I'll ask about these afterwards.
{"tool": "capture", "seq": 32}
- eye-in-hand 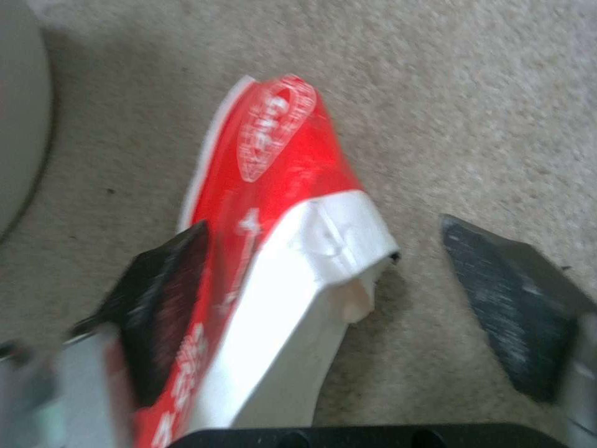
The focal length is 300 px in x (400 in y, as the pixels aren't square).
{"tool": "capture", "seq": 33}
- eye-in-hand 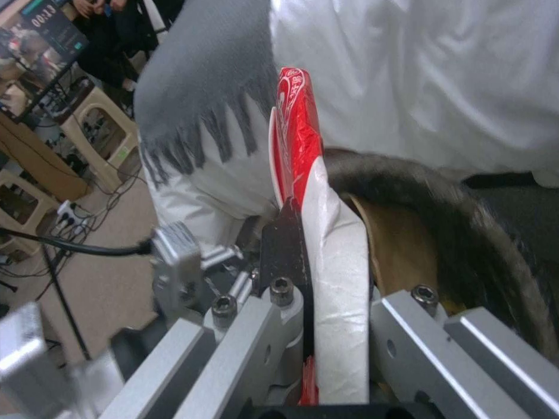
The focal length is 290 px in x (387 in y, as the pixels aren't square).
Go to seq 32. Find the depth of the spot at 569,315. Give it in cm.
7.4 cm
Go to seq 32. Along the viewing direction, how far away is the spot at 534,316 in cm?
8.2 cm
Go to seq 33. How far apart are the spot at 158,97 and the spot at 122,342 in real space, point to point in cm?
41.8 cm
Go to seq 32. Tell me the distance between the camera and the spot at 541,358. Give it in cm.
8.1 cm
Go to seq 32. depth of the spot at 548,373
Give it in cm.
7.9 cm
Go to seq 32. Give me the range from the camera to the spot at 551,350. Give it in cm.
7.8 cm
